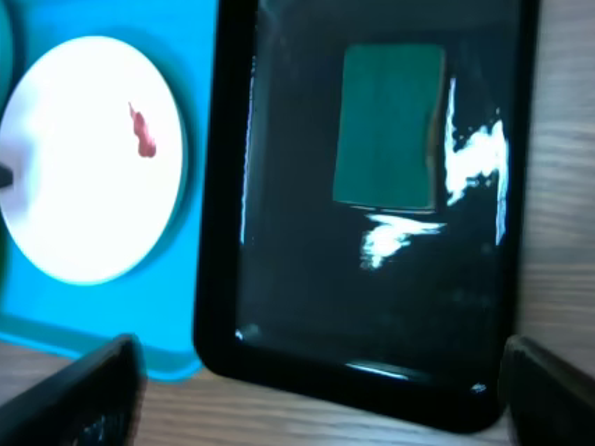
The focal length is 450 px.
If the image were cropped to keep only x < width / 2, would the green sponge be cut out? yes
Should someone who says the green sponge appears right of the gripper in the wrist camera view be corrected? no
